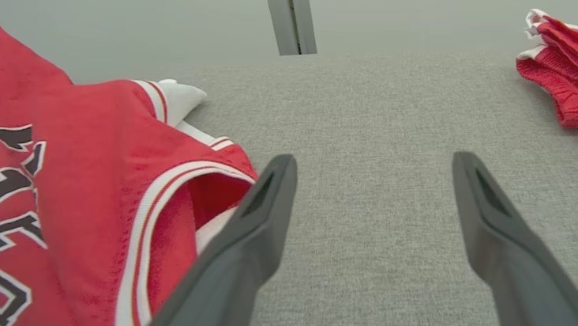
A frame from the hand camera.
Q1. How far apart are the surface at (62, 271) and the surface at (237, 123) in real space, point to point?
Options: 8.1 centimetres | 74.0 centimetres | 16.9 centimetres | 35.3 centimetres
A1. 16.9 centimetres

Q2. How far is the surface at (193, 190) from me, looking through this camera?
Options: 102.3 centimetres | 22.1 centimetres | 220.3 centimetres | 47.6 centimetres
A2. 22.1 centimetres

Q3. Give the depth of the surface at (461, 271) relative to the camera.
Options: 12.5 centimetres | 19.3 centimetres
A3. 19.3 centimetres

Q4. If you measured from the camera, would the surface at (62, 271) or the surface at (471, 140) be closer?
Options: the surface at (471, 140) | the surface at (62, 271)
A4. the surface at (62, 271)

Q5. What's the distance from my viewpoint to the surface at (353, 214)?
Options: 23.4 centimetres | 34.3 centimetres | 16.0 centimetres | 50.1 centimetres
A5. 23.4 centimetres

